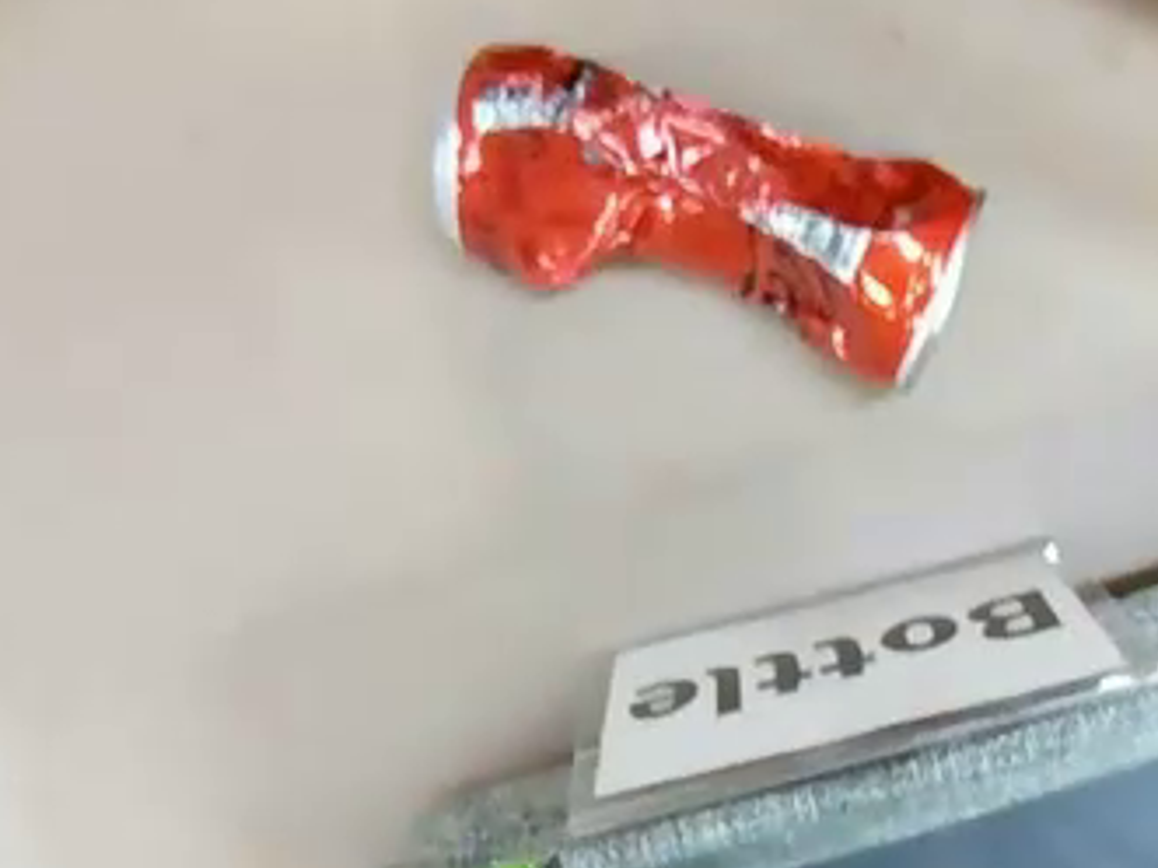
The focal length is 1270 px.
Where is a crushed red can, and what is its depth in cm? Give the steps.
Pixel: (568, 169)
Edge pixels: (441, 137), (954, 291)
Size in the image = √((954 − 441)² + (291 − 137)²) = 536 px
Real size ≈ 11.9 cm
Distance from the camera = focal length × real size / size in the image = 1270 × 11.9 / 536 = 28.2 cm
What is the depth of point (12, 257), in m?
0.327
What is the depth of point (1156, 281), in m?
0.310
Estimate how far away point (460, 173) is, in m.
0.278
